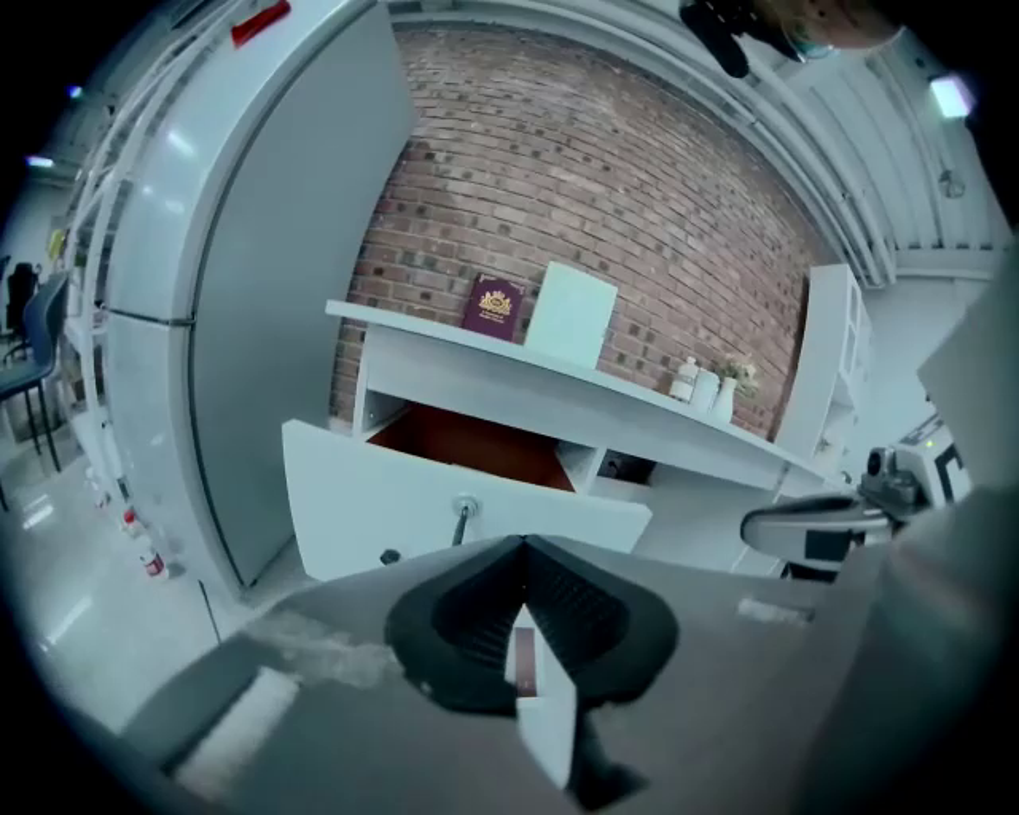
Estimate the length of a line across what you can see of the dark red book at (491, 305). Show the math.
Actual span ~ 15.5 cm
Endpoints: (469, 299), (518, 313)
Span in the image = sqrt((518 - 469)**2 + (313 - 299)**2) = 51 px
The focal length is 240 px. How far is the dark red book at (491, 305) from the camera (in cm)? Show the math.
Distance = focal length * actual span / span in the image = 240 * 15.5 / 51 = 72.9 cm
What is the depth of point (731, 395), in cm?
76.4
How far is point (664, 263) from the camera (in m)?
0.733
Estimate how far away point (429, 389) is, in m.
0.263
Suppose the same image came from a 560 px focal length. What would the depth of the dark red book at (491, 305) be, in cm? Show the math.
Distance = focal length * actual span / span in the image = 560 * 15.5 / 51 = 170.2 cm
